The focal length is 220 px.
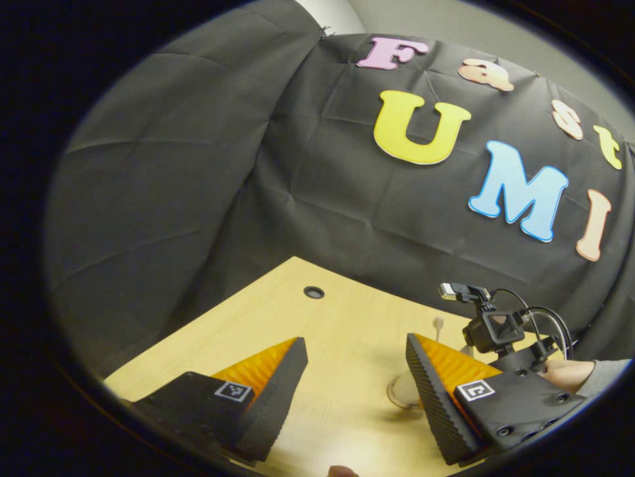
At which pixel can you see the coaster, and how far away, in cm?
(393,399), 26.8 cm

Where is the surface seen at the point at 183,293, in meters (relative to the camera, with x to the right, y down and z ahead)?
(-0.614, 0.265, 0.783)

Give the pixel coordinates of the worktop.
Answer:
(305, 331)

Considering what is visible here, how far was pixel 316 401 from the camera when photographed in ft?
0.836

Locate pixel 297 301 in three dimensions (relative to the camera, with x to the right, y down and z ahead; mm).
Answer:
(-59, 188, 545)

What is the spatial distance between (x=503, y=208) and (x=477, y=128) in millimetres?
381

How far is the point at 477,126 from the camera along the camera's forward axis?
21.49 inches

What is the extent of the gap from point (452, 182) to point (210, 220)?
0.991 meters

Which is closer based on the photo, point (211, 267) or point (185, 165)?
point (185, 165)

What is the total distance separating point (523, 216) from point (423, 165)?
47.5cm

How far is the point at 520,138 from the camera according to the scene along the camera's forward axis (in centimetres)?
46.4

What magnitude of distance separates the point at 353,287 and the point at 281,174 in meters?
0.627

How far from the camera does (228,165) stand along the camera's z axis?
82.1cm

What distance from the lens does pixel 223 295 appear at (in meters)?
1.041

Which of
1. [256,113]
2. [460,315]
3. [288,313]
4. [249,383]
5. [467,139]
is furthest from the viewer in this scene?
[256,113]

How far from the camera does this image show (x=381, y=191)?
74.7 centimetres

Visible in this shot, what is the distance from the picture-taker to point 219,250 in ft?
3.100

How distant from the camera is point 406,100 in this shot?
642 mm

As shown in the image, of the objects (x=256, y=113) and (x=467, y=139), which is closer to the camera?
(x=467, y=139)
